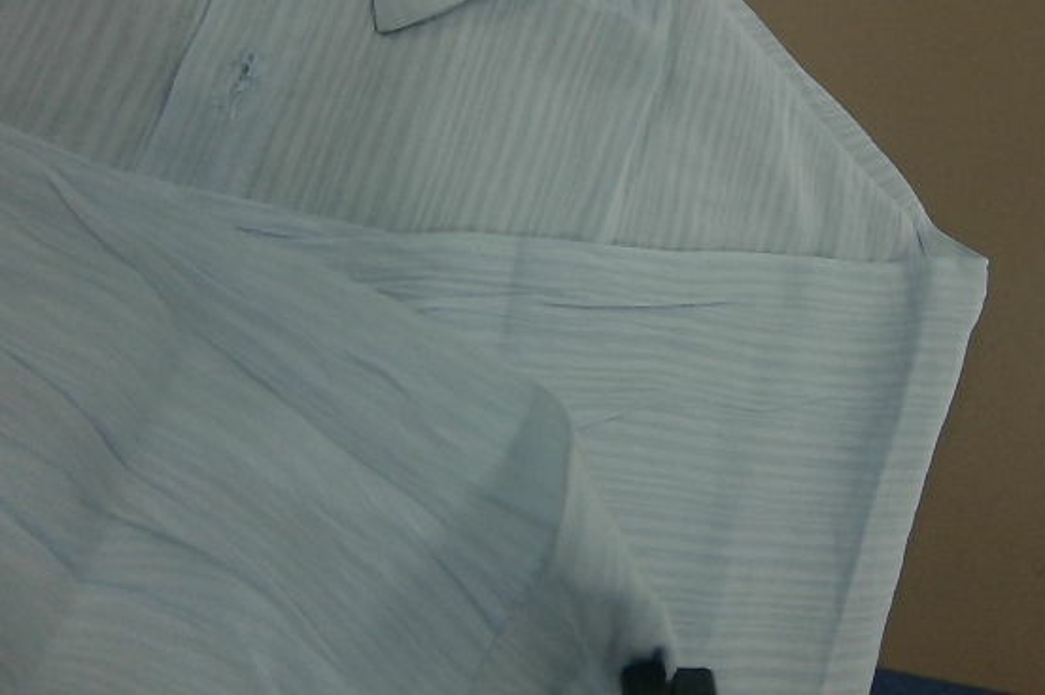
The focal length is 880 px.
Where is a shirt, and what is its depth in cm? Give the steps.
Pixel: (477, 89)
Edge pixels: (65, 240), (951, 240)
Apparent span = 951 − 65 = 886 px
True span ≈ 29.8 cm
Depth = focal length × true span ÷ apparent span = 880 × 29.8 ÷ 886 = 29.6 cm
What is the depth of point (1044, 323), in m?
0.37
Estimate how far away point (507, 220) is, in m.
0.27
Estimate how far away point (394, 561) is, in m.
0.23
